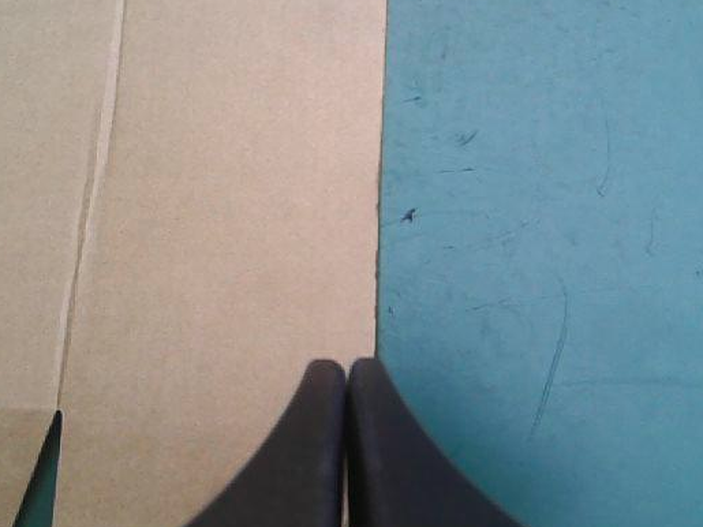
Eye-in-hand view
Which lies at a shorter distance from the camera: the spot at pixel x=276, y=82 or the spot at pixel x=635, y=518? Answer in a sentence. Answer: The spot at pixel x=635, y=518 is nearer the lens.
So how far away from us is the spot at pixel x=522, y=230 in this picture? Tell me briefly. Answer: 0.223 m or so.
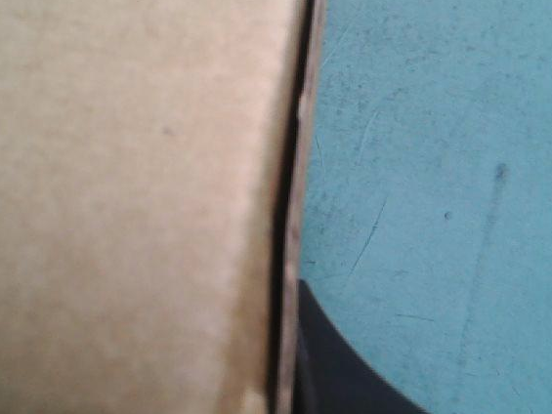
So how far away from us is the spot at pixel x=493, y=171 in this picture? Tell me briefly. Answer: 0.257 m or so.
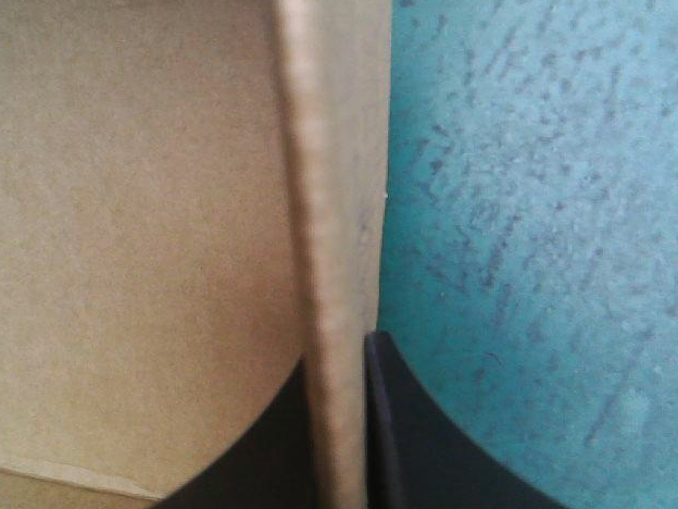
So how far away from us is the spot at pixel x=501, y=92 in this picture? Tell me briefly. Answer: 0.177 m or so.
